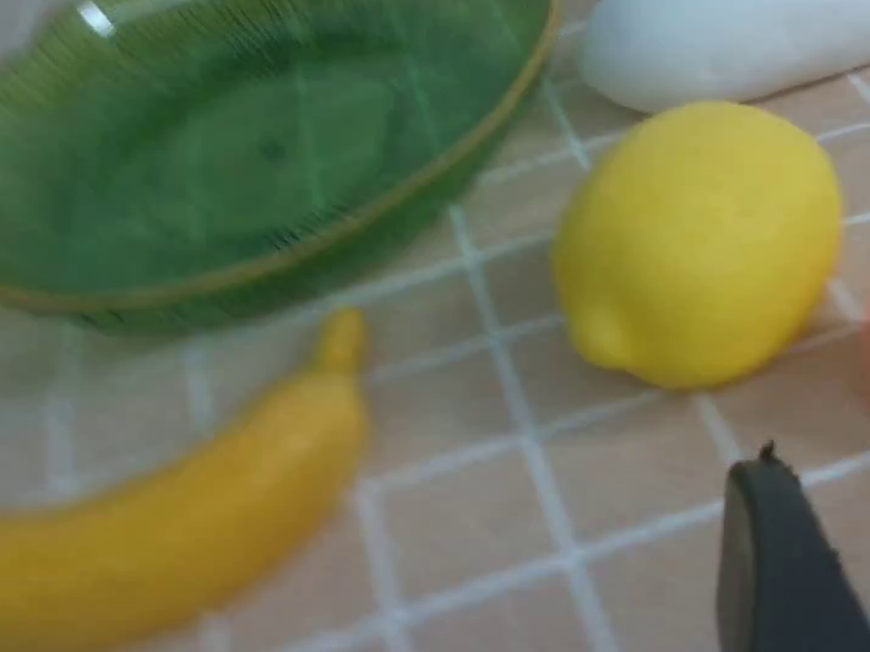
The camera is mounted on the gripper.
Pushing the plate at [233, 119] to the banana moves it, in depth from the camera, closer
Moving the banana over to the lemon requires a horizontal shift in the frame to the right.
Judged by distance to the camera, the plate at [233, 119] versus the lemon is farther.
Vertical direction of the banana from the plate at [233, 119] in the frame: down
